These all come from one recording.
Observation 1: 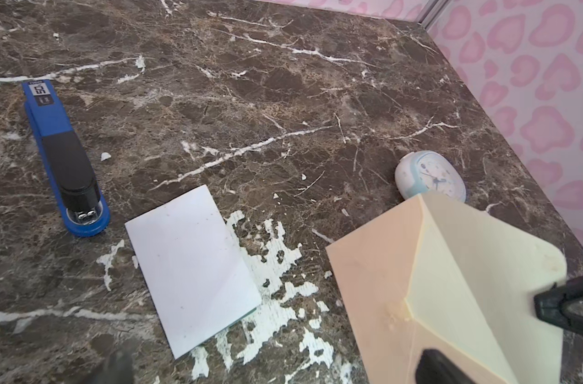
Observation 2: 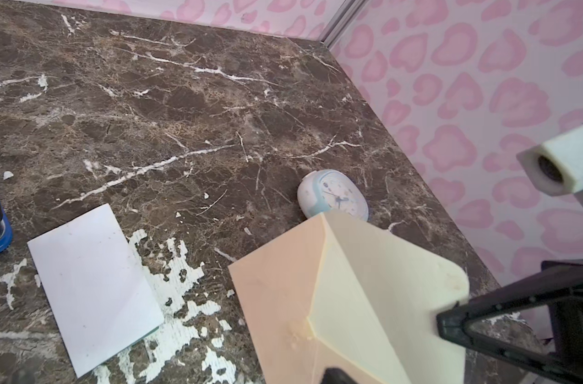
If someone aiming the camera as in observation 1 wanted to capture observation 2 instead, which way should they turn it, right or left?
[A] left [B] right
[B]
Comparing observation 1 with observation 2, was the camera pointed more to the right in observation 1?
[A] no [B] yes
[A]
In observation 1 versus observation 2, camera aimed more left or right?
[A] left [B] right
[A]
